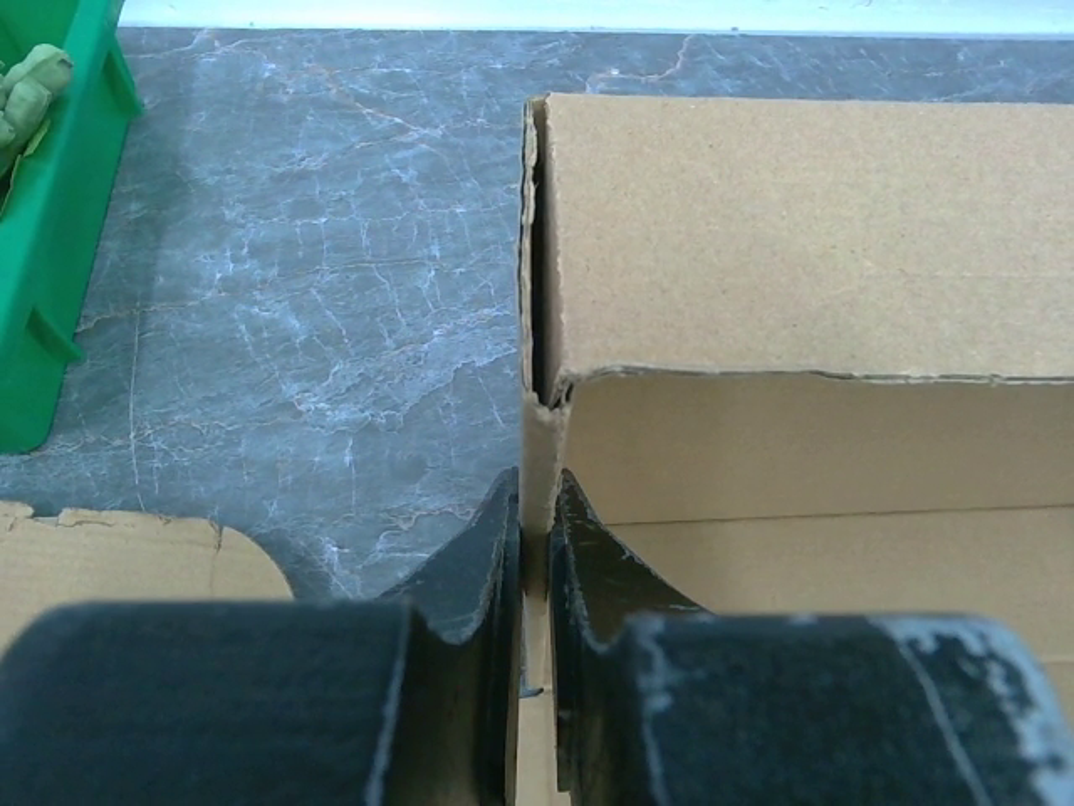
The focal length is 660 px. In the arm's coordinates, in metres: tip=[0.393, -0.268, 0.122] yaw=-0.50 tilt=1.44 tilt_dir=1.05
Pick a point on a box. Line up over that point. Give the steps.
Box: pixel (799, 326)
Going straight down, the gripper lands at: (537, 490)
Error right in the image ~ 0.027 m
Error up in the image ~ -0.010 m (measured in the arm's xy plane; from this camera angle, the point appears above the landing spot)
Image right, in the arm's axes = (cos(yaw), sin(yaw)) = (cos(-0.50), sin(-0.50)) = (0.878, -0.479)
Image up, in the arm's axes = (-sin(yaw), cos(yaw)) = (0.479, 0.878)
Move = error right * image right + error up * image up = 0.027 * (0.878, -0.479) + (-0.010) * (0.479, 0.878) = (0.019, -0.022) m
Goal = tip + move = (0.393, -0.268) + (0.019, -0.022) = (0.412, -0.290) m
Distance to move = sqrt(0.019**2 + (-0.022)**2) = 0.029 m
Lined up before moving (within 0.02 m)? 0.029 >= 0.02, so no
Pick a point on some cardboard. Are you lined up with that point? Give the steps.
Cardboard: pixel (84, 554)
Going straight down, the gripper lands at: (537, 490)
Error right in the image ~ -0.139 m
Error up in the image ~ 0.010 m (measured in the arm's xy plane; from this camera angle, the point appears below the landing spot)
Image right, in the arm's axes = (cos(yaw), sin(yaw)) = (cos(-0.50), sin(-0.50)) = (0.878, -0.479)
Image up, in the arm's axes = (-sin(yaw), cos(yaw)) = (0.479, 0.878)
Move = error right * image right + error up * image up = -0.139 * (0.878, -0.479) + 0.010 * (0.479, 0.878) = (-0.117, 0.075) m
Goal = tip + move = (0.393, -0.268) + (-0.117, 0.075) = (0.276, -0.193) m
Distance to move = sqrt((-0.117)**2 + 0.075**2) = 0.139 m
Lined up (within 0.02 m)? 0.139 >= 0.02, so no
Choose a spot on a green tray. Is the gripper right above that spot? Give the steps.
Green tray: pixel (57, 200)
Going straight down, the gripper lands at: (537, 490)
Error right in the image ~ -0.175 m
Error up in the image ~ 0.133 m
Image right, in the arm's axes = (cos(yaw), sin(yaw)) = (cos(-0.50), sin(-0.50)) = (0.878, -0.479)
Image up, in the arm's axes = (-sin(yaw), cos(yaw)) = (0.479, 0.878)
Move = error right * image right + error up * image up = -0.175 * (0.878, -0.479) + 0.133 * (0.479, 0.878) = (-0.090, 0.201) m
Goal = tip + move = (0.393, -0.268) + (-0.090, 0.201) = (0.303, -0.067) m
Distance to move = sqrt((-0.090)**2 + 0.201**2) = 0.220 m
Lined up (within 0.02 m)? 0.220 >= 0.02, so no
